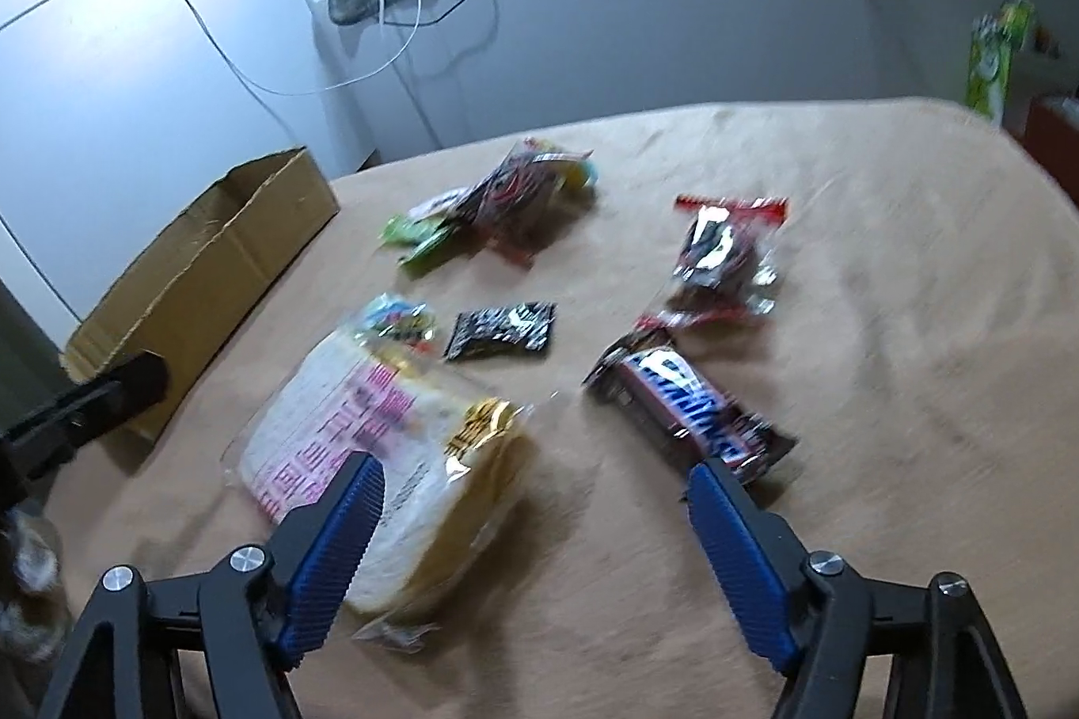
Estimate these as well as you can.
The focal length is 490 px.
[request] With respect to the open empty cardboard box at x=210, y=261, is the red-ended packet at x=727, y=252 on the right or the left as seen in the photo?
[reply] Right
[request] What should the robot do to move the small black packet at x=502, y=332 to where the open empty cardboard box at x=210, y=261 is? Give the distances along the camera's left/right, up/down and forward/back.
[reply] Left 0.205 metres, then up 0.048 metres, then forward 0.058 metres
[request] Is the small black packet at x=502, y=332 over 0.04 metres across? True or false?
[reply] False
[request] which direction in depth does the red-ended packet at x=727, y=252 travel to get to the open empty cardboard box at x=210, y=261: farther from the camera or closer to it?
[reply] Farther
